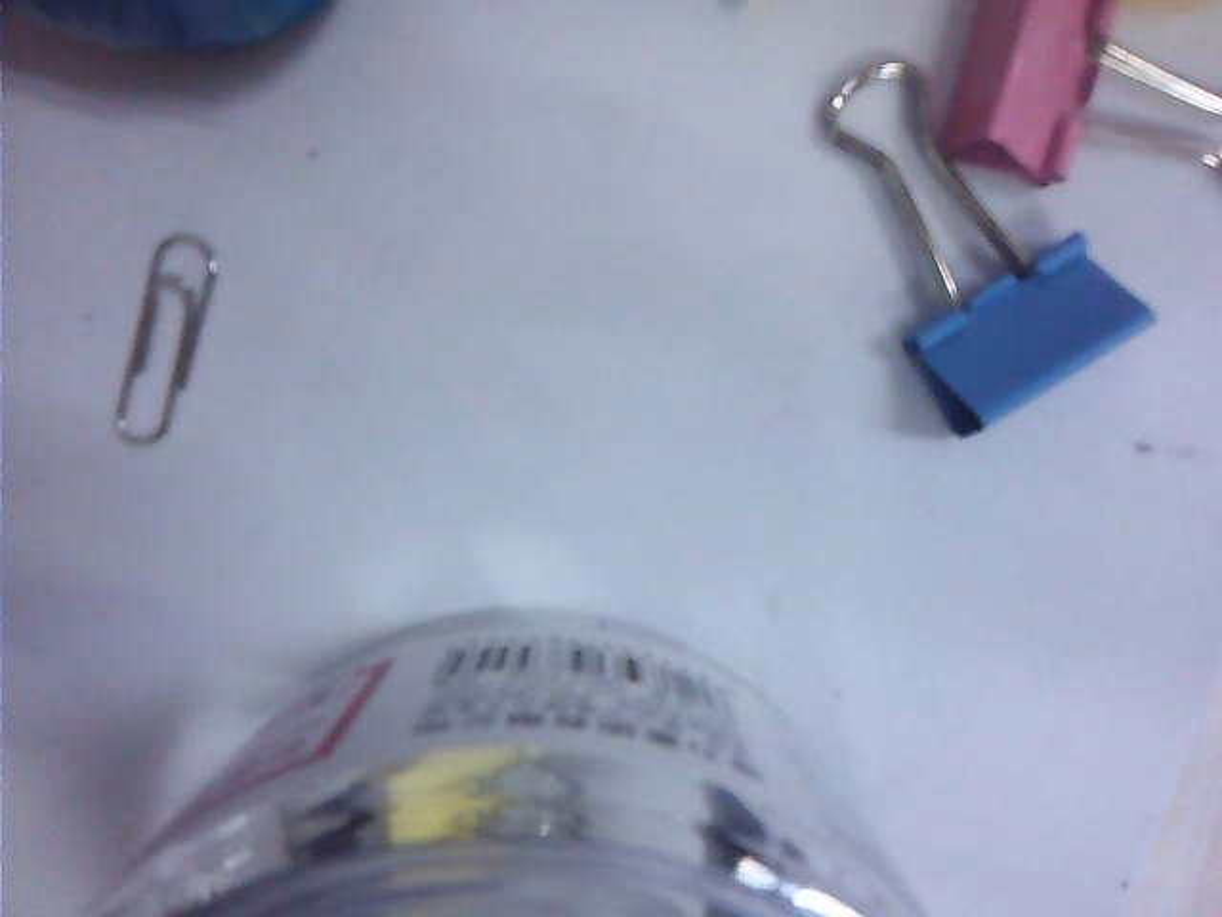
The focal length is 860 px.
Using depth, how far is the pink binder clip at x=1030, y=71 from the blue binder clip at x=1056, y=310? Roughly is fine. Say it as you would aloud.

one inch

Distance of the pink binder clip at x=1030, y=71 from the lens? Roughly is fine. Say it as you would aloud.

four inches

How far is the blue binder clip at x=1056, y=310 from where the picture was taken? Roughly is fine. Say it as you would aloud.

four inches

